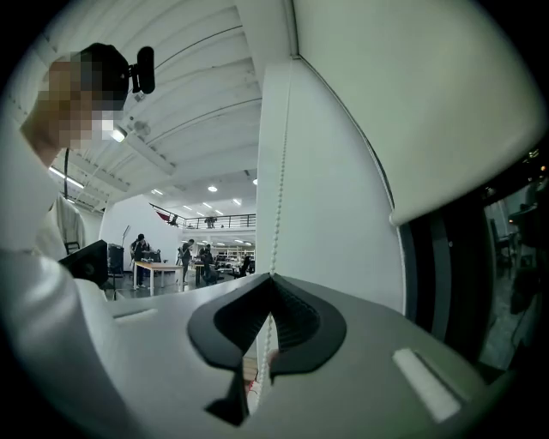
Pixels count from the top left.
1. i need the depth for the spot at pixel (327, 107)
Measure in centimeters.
25.2 cm.
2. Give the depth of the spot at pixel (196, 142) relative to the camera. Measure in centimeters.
142.1 cm.
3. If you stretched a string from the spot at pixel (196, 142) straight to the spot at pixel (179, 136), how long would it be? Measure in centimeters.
23.0 cm.
